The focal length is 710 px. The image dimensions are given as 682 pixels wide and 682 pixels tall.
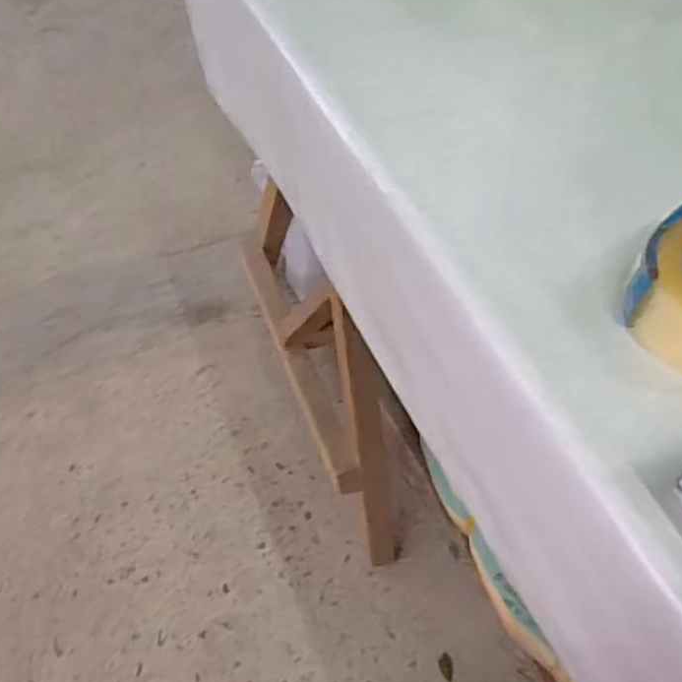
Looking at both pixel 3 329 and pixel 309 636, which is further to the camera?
pixel 3 329

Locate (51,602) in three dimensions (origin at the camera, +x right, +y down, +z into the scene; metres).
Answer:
(-0.497, 0.450, 1.160)

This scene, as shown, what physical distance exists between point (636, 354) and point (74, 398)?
1201 millimetres

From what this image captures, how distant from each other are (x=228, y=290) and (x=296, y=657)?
0.81 m

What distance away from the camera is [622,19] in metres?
0.84

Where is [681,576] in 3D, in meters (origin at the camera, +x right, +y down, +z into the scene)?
(0.209, 0.147, 0.455)

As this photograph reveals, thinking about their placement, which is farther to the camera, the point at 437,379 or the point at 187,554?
the point at 187,554

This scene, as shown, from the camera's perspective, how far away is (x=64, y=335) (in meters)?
1.56

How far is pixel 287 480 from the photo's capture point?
1.35 metres

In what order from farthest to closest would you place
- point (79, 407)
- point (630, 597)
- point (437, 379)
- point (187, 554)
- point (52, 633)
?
point (79, 407) → point (187, 554) → point (52, 633) → point (437, 379) → point (630, 597)

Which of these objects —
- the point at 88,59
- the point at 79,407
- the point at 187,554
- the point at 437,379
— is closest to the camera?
the point at 437,379

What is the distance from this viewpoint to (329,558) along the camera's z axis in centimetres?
125.6

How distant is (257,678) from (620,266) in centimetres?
87.2

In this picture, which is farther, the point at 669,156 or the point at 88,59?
the point at 88,59

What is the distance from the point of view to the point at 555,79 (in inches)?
29.86

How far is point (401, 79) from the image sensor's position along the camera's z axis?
0.73 meters

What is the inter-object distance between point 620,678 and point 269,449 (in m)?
0.94

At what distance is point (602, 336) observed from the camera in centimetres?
57.4

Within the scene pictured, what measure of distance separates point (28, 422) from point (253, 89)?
893 millimetres

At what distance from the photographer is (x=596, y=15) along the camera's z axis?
2.764 ft

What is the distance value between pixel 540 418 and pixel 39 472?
1.12 metres

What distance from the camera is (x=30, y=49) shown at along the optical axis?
2.07 m

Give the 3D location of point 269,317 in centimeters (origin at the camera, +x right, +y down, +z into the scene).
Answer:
(-14.2, -4.3, 136.9)
